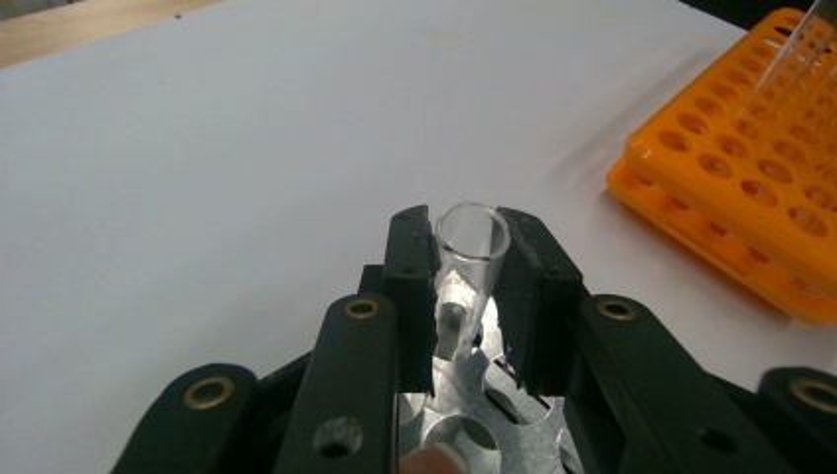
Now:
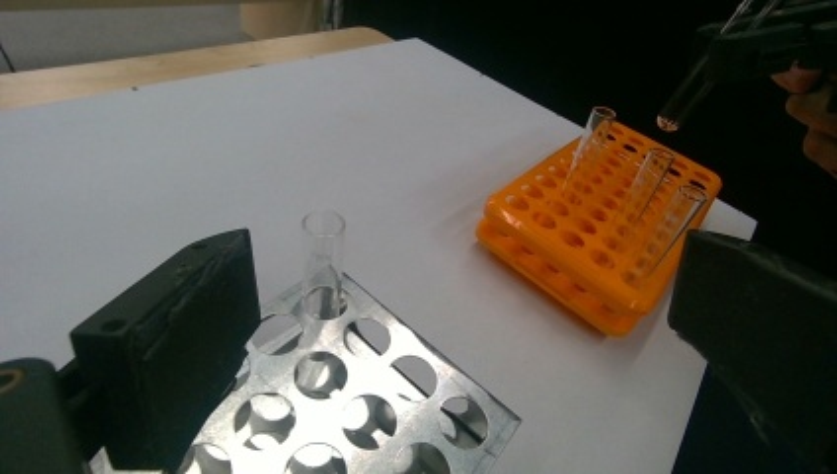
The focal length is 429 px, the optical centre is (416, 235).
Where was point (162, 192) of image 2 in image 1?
[220, 146]
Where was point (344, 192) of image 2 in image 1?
[432, 132]
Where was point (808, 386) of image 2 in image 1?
on the gripper
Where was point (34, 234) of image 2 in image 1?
[87, 206]
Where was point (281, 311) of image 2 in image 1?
hidden
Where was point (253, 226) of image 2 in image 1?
[328, 183]
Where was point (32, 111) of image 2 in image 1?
[73, 54]
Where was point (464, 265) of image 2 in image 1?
[591, 224]
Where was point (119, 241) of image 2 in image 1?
[178, 212]
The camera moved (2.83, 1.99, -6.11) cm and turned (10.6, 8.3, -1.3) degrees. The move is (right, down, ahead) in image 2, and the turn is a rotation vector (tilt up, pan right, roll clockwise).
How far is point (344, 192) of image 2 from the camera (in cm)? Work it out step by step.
Match in image 1: (432, 132)
Lens distortion: small
With the camera's turn undone = (432, 132) rotated by (-10.6, -8.3, 1.3) degrees = (371, 213)
Disparity in x = 371 - 344 = 27 px
Pixels from centre = 371 - 416 = -45 px
Depth = (focal length * move right - pixels from centre * move ahead) / disparity = (429 * 2.83 - (-45) * (-6.11)) / 27 = (1214.07 - 274.95) / 27 = 939.12 / 27 = 34.8 cm
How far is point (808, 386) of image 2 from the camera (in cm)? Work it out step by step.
Match in image 1: it moves with the camera, so can't triangulate
Estimated depth: about 6.4 cm
